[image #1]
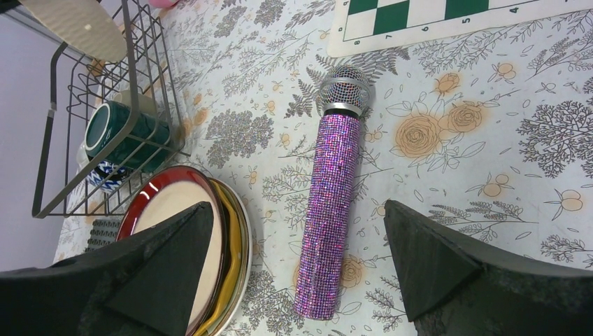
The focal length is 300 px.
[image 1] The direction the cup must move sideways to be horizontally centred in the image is right.
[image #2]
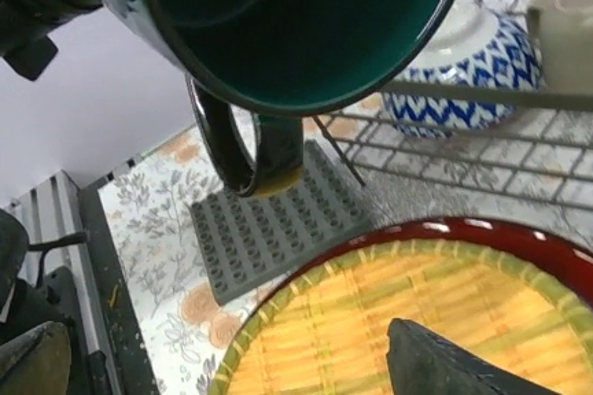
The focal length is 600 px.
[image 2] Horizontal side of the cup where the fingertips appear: left
